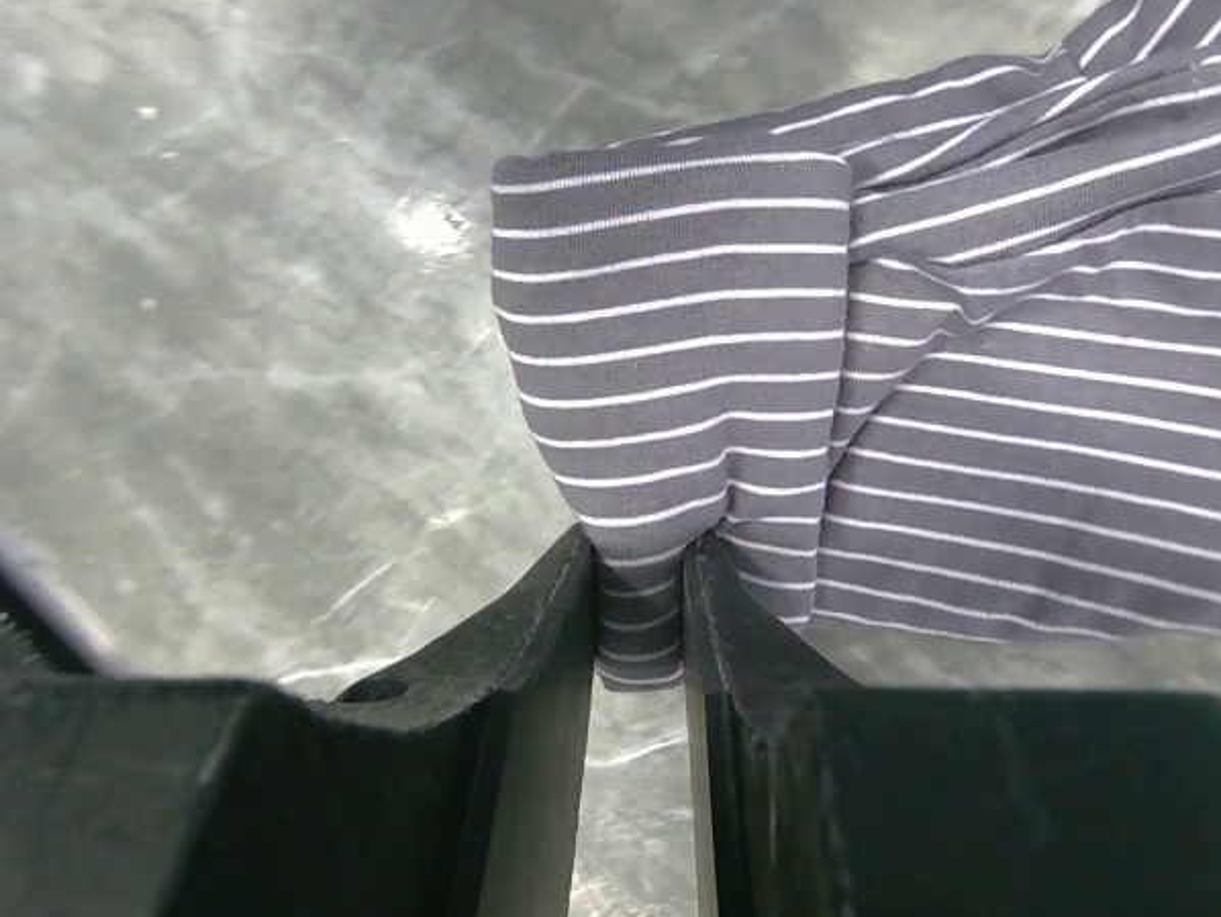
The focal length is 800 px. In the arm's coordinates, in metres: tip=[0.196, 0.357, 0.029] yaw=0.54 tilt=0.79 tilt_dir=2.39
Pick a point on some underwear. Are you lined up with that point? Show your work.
Underwear: at (919, 370)
Going straight down, the gripper lands at: (640, 544)
Offset right in the image ≈ 0.049 m
Offset up in the image ≈ 0.033 m
Image right, in the arm's axes = (cos(yaw), sin(yaw)) = (cos(0.54), sin(0.54)) = (0.858, 0.514)
Image up, in the arm's axes = (-sin(yaw), cos(yaw)) = (-0.514, 0.858)
Move = offset right * image right + offset up * image up = 0.049 * (0.858, 0.514) + 0.033 * (-0.514, 0.858) = (0.025, 0.054) m
Goal = tip + move = (0.196, 0.357) + (0.025, 0.054) = (0.221, 0.411) m
Length of the move = sqrt(0.025^2 + 0.054^2) = 0.060 m
Lined up (within 0.02 m)? 0.060 >= 0.02, so no
